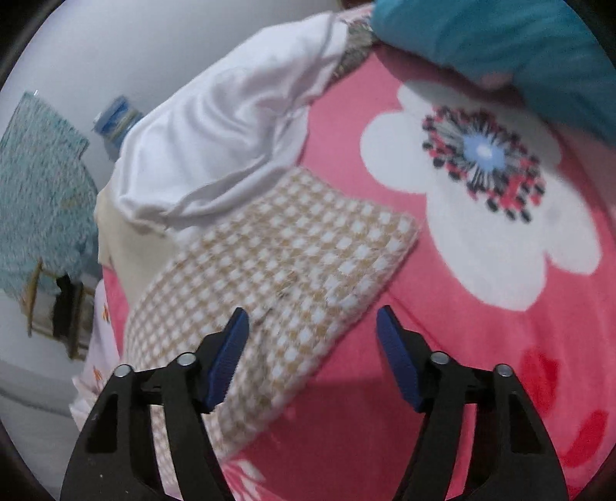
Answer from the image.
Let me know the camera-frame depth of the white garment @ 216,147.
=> It's 171 mm away.
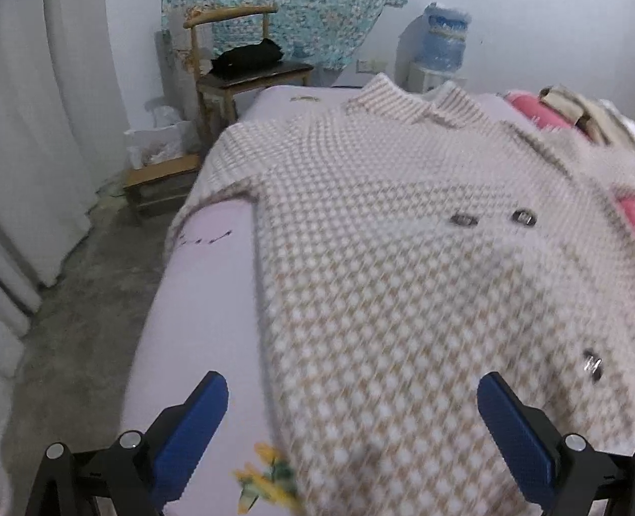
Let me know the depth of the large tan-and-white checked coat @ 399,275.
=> It's 211 mm away.
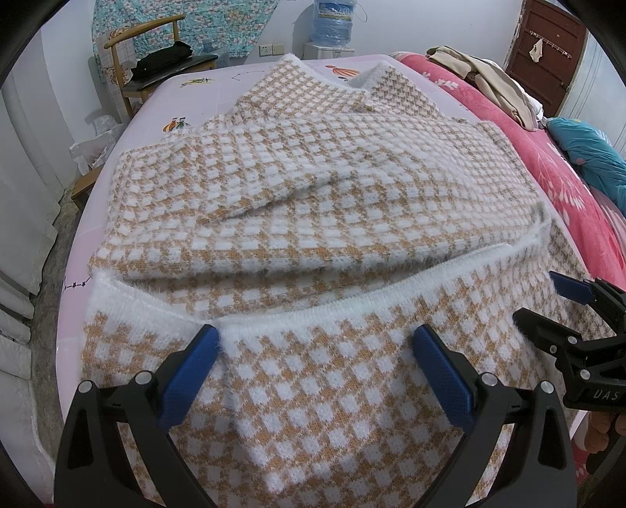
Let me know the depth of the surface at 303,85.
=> It's 208 mm away.
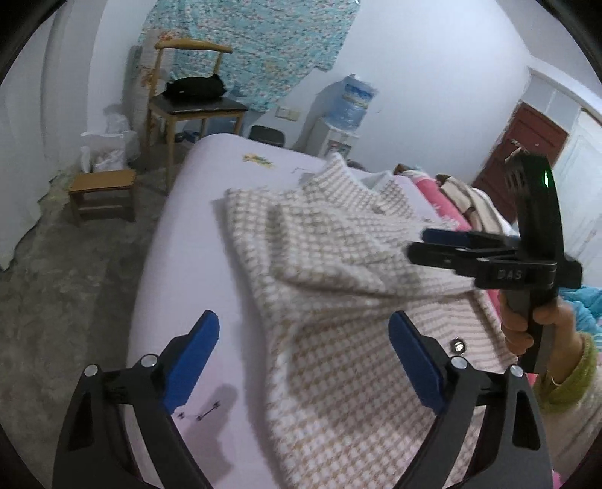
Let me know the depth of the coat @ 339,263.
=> It's 229 mm away.
